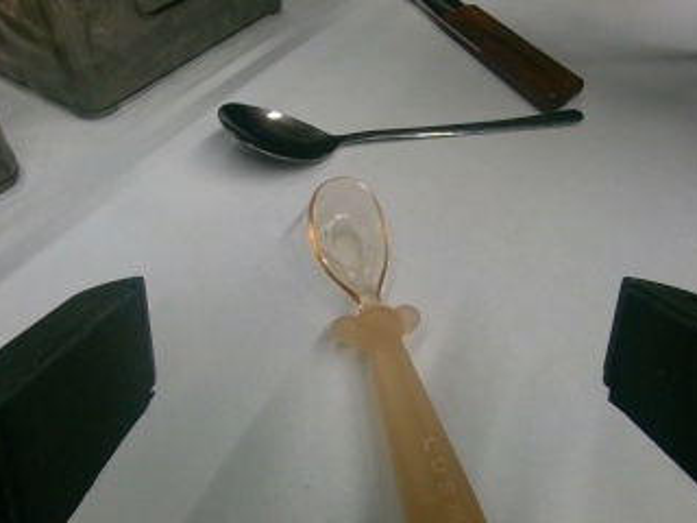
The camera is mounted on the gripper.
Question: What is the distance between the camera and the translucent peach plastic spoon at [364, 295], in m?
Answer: 0.159 m.

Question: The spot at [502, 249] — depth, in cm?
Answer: 18.5 cm.

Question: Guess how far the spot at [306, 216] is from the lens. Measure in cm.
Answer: 18.2 cm.

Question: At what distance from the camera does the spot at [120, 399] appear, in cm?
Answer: 7.2 cm.

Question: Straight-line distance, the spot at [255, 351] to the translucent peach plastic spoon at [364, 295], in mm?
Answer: 40 mm.

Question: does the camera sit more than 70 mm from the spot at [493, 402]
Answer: Yes.

